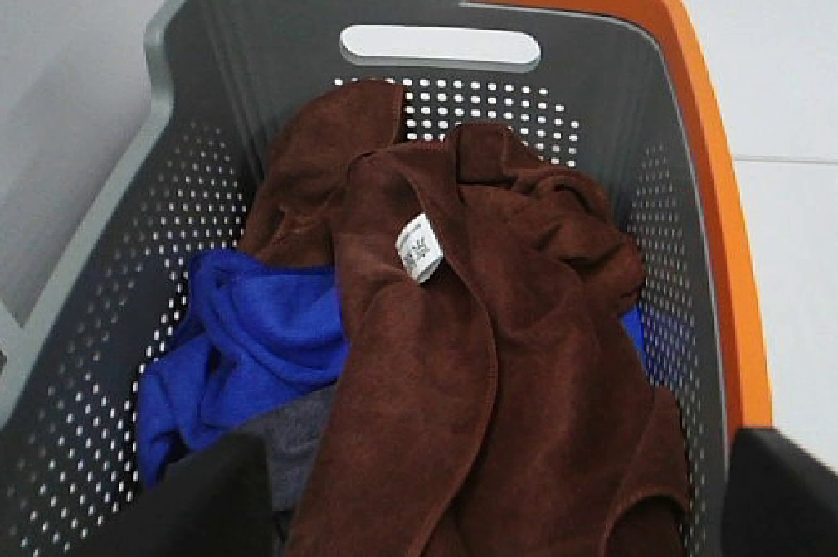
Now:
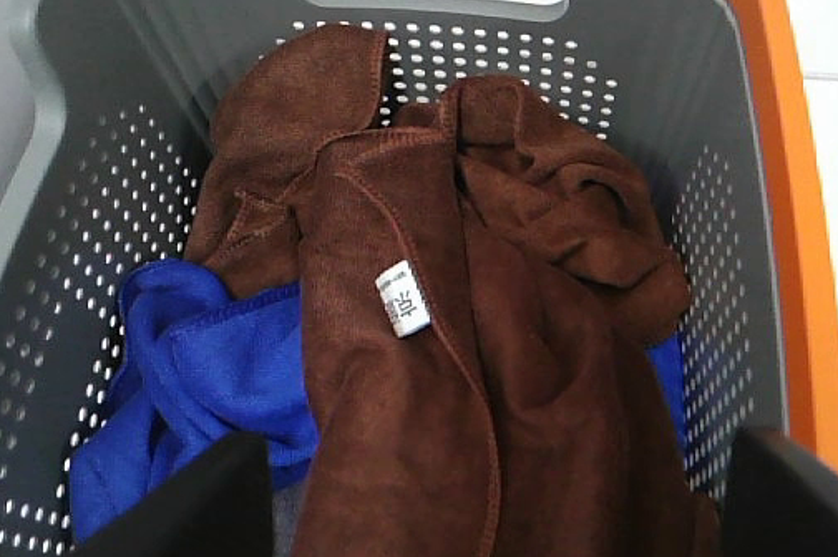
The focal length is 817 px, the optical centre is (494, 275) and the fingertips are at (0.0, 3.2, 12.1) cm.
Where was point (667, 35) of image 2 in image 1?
[615, 76]
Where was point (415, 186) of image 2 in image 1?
[429, 174]
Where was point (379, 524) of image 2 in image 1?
[400, 391]
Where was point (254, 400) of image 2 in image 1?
[296, 332]
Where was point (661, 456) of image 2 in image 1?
[625, 362]
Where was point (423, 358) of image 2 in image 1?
[434, 293]
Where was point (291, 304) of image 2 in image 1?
[324, 277]
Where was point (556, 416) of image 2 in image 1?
[540, 331]
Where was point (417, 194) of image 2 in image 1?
[430, 179]
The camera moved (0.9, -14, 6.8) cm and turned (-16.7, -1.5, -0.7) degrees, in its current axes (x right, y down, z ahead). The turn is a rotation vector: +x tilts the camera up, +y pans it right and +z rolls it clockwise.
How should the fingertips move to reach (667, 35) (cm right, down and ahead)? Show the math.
In image 1: (615, 76)
Lens distortion: small
Corrected for the turn = (615, 76) rotated by (16.7, 1.5, 0.7) degrees = (658, -204)
Parallax in y = -204 - 35 = -239 px
Pixels from centre = -204 - 275 = -479 px
Depth = (focal length × move down - pixels from centre × move ahead) / parallax = (817 × (-14) - (-479) × 6.8) / (-239) = (-11438 - (-3257.2)) / (-239) = -8180.8 / (-239) = 34.2 cm
Right of the camera = (x - centre x) × depth / focal length = (667 - 494) × 34.2 / 817 = 7.2 cm
Down from the camera = (y - centre y) × depth / focal length = (35 - 275) × 34.2 / 817 = -10.0 cm
Offset = (right, down, depth) - fingertips = (7.2, -10.0, 34.2) - (0.0, 3.2, 12.1) = (7.2, -13.2, 22.1) cm
Between the fingers? no
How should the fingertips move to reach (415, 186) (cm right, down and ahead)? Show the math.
In image 1: (429, 174)
Lens distortion: small
Corrected for the turn = (429, 174) rotated by (16.7, 1.5, 0.7) degrees = (449, -85)
Parallax in y = -85 - 186 = -271 px
Pixels from centre = -85 - 275 = -360 px
Depth = (focal length × move down - pixels from centre × move ahead) / parallax = (817 × (-14) - (-360) × 6.8) / (-271) = (-11438 - (-2448)) / (-271) = -8990 / (-271) = 33.2 cm
Right of the camera = (x - centre x) × depth / focal length = (415 - 494) × 33.2 / 817 = -3.2 cm
Down from the camera = (y - centre y) × depth / focal length = (186 - 275) × 33.2 / 817 = -3.6 cm
Offset = (right, down, depth) - fingertips = (-3.2, -3.6, 33.2) - (0.0, 3.2, 12.1) = (-3.2, -6.8, 21.1) cm
Between the fingers? no
